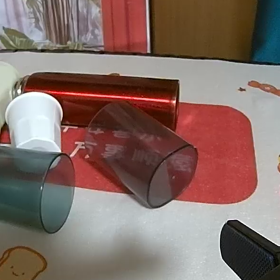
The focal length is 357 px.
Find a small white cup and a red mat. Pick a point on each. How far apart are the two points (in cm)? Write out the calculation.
Small white cup: pixel (34, 123), depth ≈ 35.1 cm
Red mat: pixel (217, 154), depth ≈ 36.9 cm
Gap across the image ≈ 19.3 cm
Depth gap = 36.9 − 35.1 = 1.8 cm
Distance = √(gap across the image² + depth gap²) = √(19.3² + 1.8²) = 19.4 cm
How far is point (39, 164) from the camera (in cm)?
27.2
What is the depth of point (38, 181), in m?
0.26
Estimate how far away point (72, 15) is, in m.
0.79
